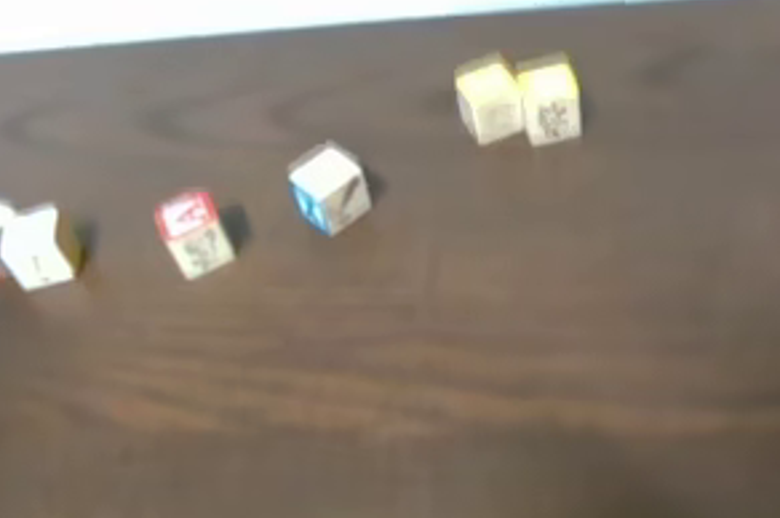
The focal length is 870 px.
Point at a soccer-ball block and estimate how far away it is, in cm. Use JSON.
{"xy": [190, 222], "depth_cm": 45.3}
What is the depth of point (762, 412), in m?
0.361
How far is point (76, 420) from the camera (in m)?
0.420
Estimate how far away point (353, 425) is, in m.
0.391
